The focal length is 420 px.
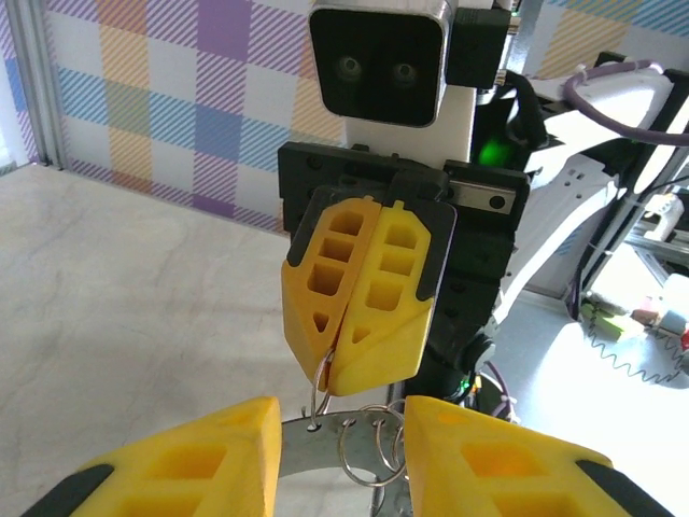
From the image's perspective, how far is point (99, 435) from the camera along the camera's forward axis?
0.40 metres

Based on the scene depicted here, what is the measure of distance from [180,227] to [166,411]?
1.169 feet

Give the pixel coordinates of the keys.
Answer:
[323,444]

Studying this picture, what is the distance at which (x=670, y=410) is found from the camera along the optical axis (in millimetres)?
585

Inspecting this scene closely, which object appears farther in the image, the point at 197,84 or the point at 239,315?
the point at 197,84

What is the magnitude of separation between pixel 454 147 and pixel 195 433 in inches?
5.54

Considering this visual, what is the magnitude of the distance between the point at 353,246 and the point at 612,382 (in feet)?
2.08

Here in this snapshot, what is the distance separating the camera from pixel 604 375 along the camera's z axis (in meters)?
0.61

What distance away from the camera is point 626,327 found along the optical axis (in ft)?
2.30

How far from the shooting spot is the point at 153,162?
0.82 m

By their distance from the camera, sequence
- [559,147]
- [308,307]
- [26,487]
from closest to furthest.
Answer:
1. [308,307]
2. [559,147]
3. [26,487]

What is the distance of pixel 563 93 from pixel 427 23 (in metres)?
0.26

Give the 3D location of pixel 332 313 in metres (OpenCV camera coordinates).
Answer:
(-0.002, 0.016, 0.127)

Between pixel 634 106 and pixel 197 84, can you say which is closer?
pixel 634 106

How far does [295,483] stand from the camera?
398mm

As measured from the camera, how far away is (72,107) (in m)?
0.80

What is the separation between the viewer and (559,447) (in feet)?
0.22

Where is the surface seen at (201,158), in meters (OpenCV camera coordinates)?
(-0.258, -0.191, 0.798)
